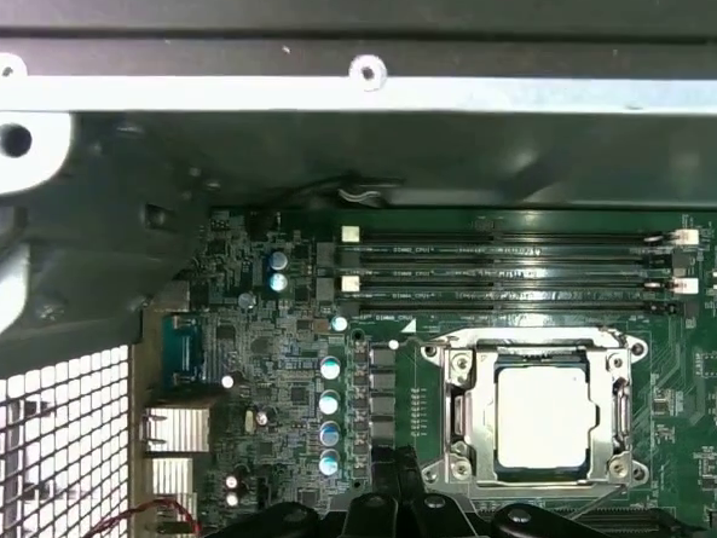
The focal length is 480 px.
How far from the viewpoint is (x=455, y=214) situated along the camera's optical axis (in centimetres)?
21.4

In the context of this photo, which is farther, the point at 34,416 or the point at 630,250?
the point at 630,250

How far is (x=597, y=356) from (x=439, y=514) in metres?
0.137

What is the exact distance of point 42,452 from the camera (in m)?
0.126

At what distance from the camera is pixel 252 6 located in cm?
6.5

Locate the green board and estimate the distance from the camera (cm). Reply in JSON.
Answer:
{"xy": [275, 370], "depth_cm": 21.1}

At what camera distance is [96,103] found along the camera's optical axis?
66mm

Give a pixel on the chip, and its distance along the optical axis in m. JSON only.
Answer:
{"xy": [544, 415], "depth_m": 0.205}

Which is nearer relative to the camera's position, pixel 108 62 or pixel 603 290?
pixel 108 62

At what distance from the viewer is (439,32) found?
0.065 metres

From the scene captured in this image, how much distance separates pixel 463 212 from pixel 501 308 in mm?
46

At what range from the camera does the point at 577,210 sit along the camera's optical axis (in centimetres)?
21.4

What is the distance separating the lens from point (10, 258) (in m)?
0.081

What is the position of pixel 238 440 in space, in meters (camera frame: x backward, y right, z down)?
(-0.210, -0.053, 0.076)

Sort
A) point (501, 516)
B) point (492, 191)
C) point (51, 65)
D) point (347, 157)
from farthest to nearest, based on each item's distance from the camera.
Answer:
point (492, 191), point (347, 157), point (501, 516), point (51, 65)

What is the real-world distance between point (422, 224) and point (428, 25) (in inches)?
5.91

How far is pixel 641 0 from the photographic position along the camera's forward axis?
6.5cm

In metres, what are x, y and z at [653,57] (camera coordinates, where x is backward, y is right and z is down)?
(-0.066, 0.042, -0.030)

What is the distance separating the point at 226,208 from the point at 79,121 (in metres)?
0.146
